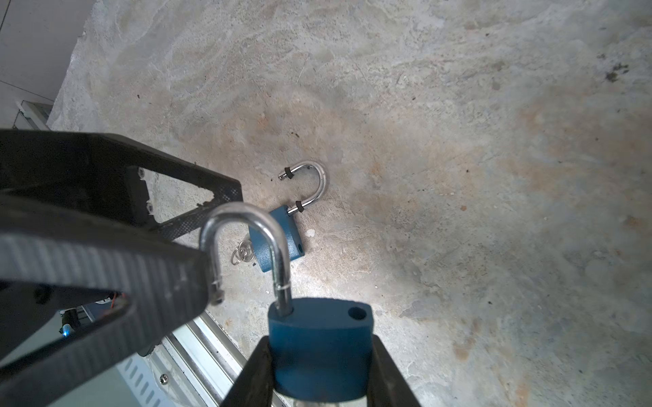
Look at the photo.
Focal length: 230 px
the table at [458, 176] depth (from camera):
16.5 cm
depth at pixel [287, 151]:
20.9 cm
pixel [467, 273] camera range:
16.2 cm
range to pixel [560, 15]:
14.9 cm
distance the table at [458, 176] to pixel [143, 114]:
33.5 cm
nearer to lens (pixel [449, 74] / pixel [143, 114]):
pixel [449, 74]
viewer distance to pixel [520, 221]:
15.3 cm
